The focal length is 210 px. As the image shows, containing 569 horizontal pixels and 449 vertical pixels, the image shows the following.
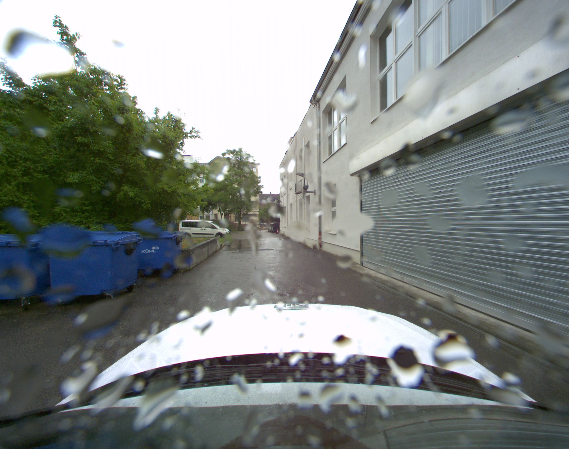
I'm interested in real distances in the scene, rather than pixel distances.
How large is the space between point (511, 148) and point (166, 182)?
10.1 meters

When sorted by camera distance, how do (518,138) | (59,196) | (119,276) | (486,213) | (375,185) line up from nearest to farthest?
(518,138)
(486,213)
(119,276)
(375,185)
(59,196)

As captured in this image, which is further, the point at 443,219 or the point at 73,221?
the point at 73,221

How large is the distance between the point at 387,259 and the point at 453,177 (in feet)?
9.23

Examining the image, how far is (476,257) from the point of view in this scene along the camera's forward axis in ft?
12.2

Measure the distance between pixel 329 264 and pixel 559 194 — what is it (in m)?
5.79

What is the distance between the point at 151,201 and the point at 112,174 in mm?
2266

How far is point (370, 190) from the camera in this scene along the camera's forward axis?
6960 mm

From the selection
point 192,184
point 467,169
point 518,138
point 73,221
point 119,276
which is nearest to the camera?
point 518,138

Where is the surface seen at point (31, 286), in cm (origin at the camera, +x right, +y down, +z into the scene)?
(-475, 115, 393)

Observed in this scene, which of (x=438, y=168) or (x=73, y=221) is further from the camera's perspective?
(x=73, y=221)

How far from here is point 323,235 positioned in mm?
11558

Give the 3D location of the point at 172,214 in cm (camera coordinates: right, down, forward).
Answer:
(-596, -43, 1096)

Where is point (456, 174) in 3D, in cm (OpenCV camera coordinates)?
(317, -90, 401)

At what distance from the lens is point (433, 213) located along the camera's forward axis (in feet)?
15.2

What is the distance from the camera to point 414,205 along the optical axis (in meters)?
5.08

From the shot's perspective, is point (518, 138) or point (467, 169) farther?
point (467, 169)

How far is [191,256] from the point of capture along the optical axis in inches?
276

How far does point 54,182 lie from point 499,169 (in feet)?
42.9

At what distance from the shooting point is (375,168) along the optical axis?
21.6ft

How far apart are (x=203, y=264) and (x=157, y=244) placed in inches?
92.5

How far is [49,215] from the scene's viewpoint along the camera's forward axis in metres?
7.54

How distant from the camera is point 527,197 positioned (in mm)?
3017
